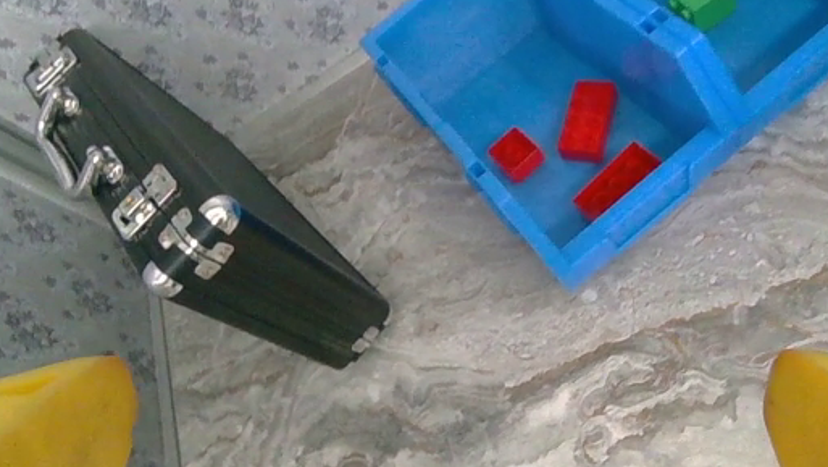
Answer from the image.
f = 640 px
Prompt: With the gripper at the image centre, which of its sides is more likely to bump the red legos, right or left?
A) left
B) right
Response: B)

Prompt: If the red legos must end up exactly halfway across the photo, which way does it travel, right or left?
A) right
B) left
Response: B)

